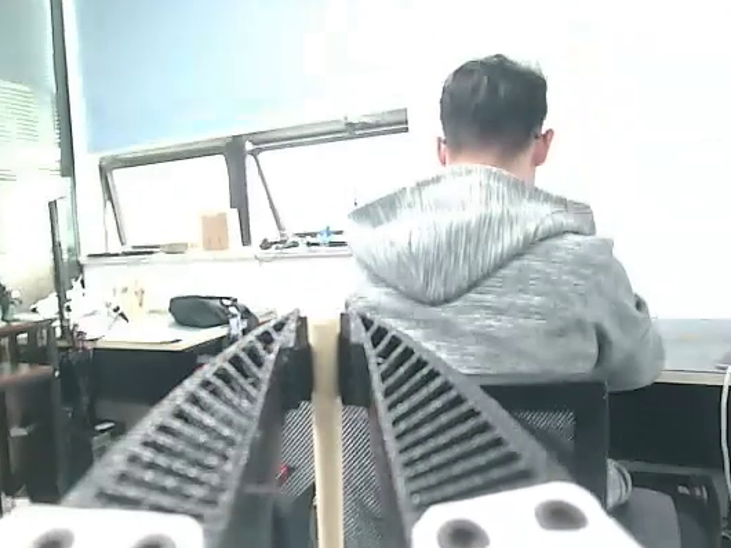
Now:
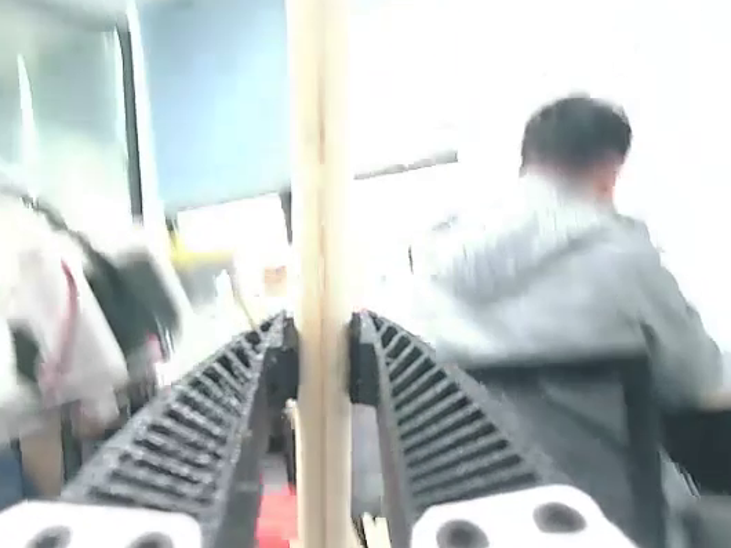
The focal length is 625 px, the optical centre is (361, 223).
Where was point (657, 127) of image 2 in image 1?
[610, 97]
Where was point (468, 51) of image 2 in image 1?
[423, 5]
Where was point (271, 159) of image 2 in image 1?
[212, 110]
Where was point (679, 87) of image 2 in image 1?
[634, 57]
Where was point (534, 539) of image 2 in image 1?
on the gripper
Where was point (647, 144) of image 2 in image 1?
[599, 114]
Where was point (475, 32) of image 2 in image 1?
out of view
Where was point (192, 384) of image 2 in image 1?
on the gripper
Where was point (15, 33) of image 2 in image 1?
out of view
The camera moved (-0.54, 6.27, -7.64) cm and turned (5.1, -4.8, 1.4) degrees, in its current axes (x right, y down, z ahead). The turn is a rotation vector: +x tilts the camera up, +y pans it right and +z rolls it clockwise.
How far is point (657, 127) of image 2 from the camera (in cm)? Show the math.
In image 1: (610, 97)
Lens distortion: small
Without the rotation = (610, 97) rotated by (-5.1, 4.8, -1.4) degrees = (666, 144)
Parallax in y = 144 - 127 = 17 px
Pixels from centre = 144 - 223 = -79 px
Depth = (focal length * move down - pixels from centre * move ahead) / parallax = (625 * 6.27 - (-79) * (-7.64)) / 17 = (3918.75 - 603.56) / 17 = 3315.19 / 17 = 195.0 cm
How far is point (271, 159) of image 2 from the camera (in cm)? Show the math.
In image 1: (212, 110)
Lens distortion: small
Without the rotation = (212, 110) rotated by (-5.1, 4.8, -1.4) degrees = (266, 171)
Parallax in y = 171 - 159 = 12 px
Pixels from centre = 171 - 223 = -52 px
Depth = (focal length * move down - pixels from centre * move ahead) / parallax = (625 * 6.27 - (-52) * (-7.64)) / 12 = (3918.75 - 397.28) / 12 = 3521.47 / 12 = 293.5 cm
